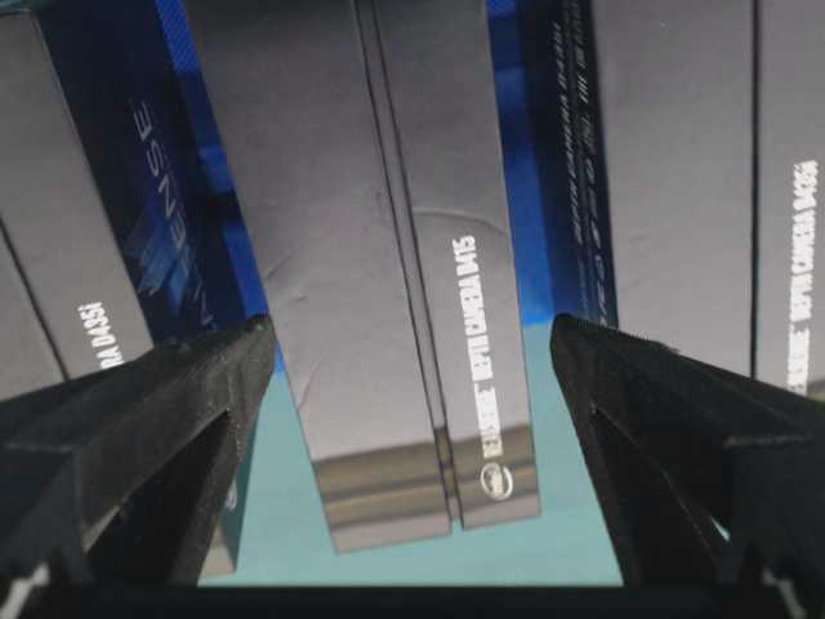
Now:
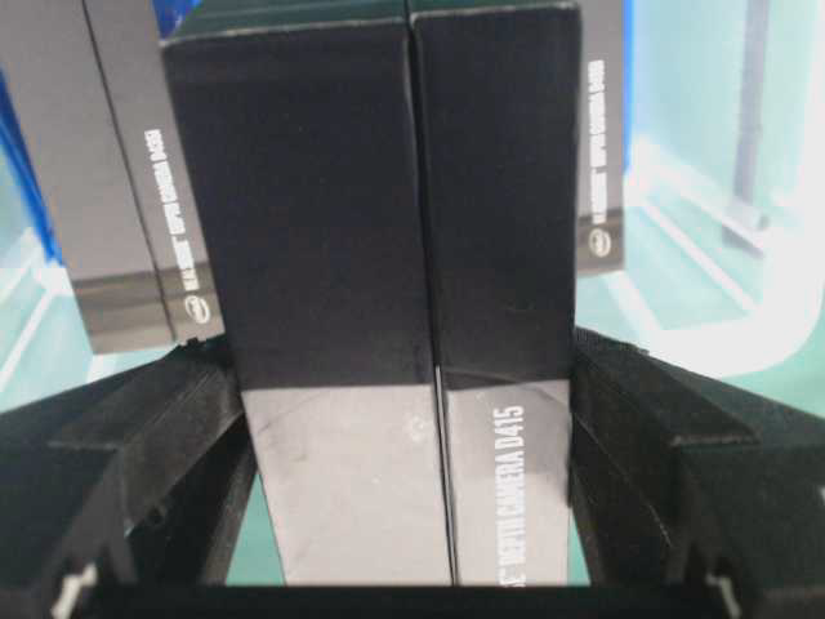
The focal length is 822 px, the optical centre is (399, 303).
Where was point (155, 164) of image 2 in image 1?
[99, 350]
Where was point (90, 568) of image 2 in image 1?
on the gripper
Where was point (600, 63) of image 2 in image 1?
[813, 167]
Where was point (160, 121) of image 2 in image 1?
[100, 290]
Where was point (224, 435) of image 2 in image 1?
on the gripper
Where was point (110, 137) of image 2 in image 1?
[25, 316]
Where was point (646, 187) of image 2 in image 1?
out of view
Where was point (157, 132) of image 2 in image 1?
[98, 305]
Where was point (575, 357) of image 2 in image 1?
on the gripper
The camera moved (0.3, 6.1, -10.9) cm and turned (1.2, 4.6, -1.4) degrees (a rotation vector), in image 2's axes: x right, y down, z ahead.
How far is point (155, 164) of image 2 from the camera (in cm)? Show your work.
In image 1: (99, 350)
Lens distortion: small
Corrected for the turn = (99, 350) rotated by (-1.2, -4.6, 1.4) degrees = (20, 361)
Shift in y = 361 - 164 = 197 px
Pixels from centre = 361 - 303 = 58 px
Depth = (focal length * move down - pixels from centre * move ahead) / shift = (822 * 6.1 - 58 * (-10.9)) / 197 = (5014.2 - (-632.2)) / 197 = 5646.4 / 197 = 28.7 cm
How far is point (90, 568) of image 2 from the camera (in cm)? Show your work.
In image 1: it moves with the camera, so can't triangulate
Depth by eye ≈ 9.1 cm
